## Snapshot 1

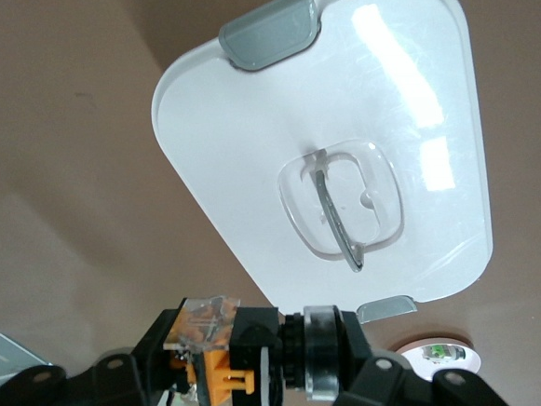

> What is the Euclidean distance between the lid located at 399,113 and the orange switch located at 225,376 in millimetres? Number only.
215
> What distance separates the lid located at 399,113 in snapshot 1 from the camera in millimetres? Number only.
260
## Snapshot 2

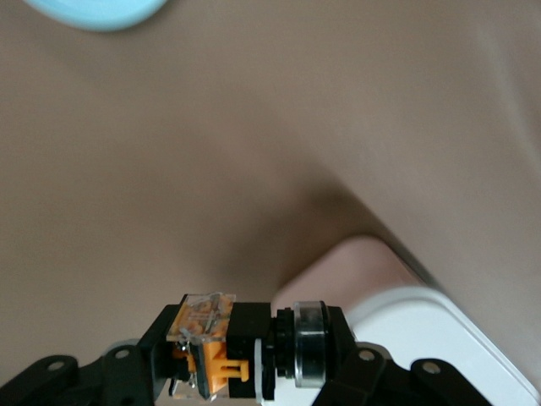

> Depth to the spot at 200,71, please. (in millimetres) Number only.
337
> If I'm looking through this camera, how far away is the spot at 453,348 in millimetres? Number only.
332
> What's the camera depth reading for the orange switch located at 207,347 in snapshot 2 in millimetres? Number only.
126
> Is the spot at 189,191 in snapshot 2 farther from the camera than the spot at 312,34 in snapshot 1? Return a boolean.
True
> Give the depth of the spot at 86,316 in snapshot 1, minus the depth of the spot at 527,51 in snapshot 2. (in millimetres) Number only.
344
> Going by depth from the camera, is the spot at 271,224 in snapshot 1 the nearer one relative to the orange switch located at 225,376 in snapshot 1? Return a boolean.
False
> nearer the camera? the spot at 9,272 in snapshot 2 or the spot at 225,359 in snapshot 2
spot at 225,359 in snapshot 2
